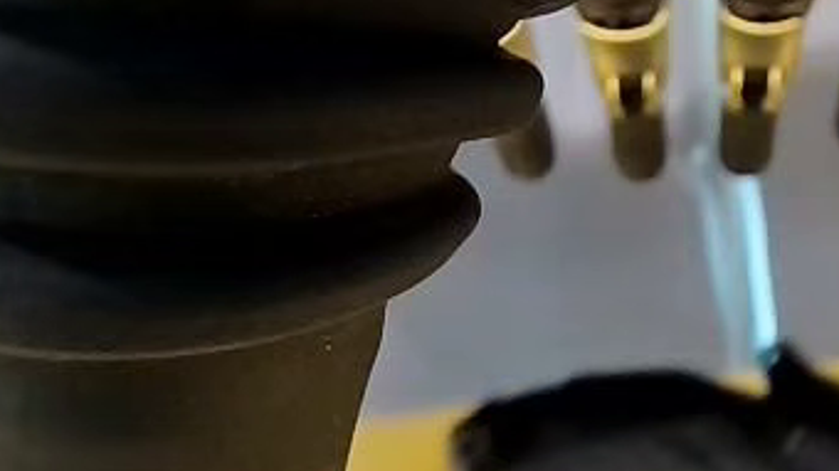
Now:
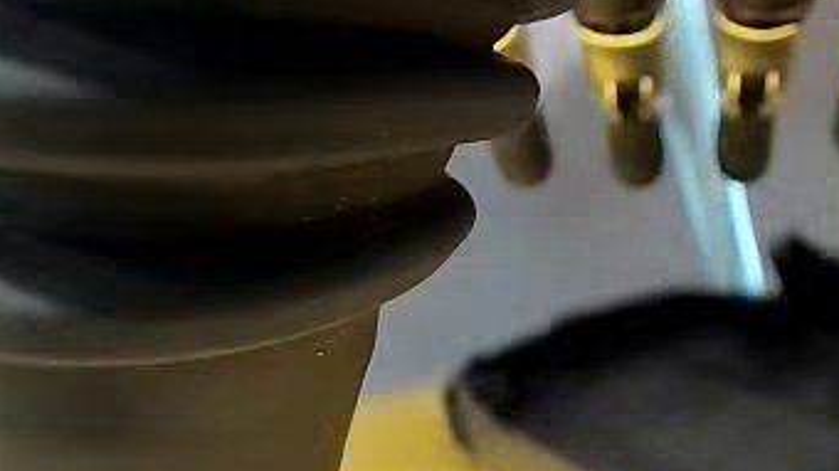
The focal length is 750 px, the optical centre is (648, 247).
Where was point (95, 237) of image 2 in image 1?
on the gripper
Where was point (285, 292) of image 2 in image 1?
on the gripper
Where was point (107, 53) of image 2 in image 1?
on the gripper
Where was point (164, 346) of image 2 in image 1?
on the gripper
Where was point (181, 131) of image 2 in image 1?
on the gripper
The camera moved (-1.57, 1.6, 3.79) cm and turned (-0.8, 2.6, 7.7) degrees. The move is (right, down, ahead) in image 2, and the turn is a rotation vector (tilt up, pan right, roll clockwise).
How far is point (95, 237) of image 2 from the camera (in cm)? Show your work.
In image 1: it moves with the camera, so can't triangulate
Depth by eye ≈ 5.1 cm
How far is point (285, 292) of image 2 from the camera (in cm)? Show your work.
In image 1: it moves with the camera, so can't triangulate
Depth by eye ≈ 5.6 cm
